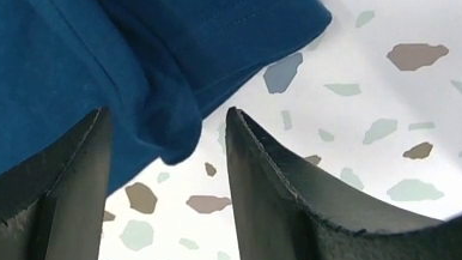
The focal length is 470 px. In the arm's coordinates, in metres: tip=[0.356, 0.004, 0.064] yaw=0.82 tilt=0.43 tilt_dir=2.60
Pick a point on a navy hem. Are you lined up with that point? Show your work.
Navy hem: pixel (99, 54)
Where the gripper would land: (178, 55)
Offset right in the picture ≈ -0.032 m
Offset up in the picture ≈ 0.002 m
Picture right, in the arm's axes = (cos(yaw), sin(yaw)) = (cos(0.82), sin(0.82)) = (0.682, 0.731)
Picture up, in the arm's axes = (-sin(yaw), cos(yaw)) = (-0.731, 0.682)
Move = offset right × picture right + offset up × picture up = -0.032 × (0.682, 0.731) + 0.002 × (-0.731, 0.682) = (-0.023, -0.022) m
New position = tip + move = (0.356, 0.004) + (-0.023, -0.022) = (0.333, -0.018) m
Distance to move = √((-0.023)² + (-0.022)²) = 0.032 m
Lined up (within 0.02 m)? 0.032 ≥ 0.02, so no
